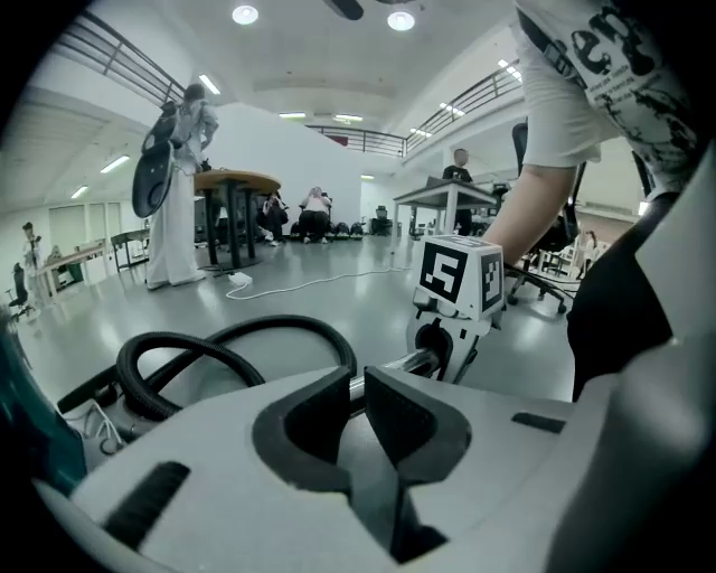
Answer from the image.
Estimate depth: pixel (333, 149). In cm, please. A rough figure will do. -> around 344 centimeters
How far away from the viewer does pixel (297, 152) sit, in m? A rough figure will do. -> around 3.18 meters
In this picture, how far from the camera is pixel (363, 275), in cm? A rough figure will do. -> around 121 centimeters
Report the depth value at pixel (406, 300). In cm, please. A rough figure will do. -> around 84 centimeters
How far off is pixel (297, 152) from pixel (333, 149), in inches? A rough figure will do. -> around 35 inches
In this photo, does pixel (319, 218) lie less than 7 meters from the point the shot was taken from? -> yes
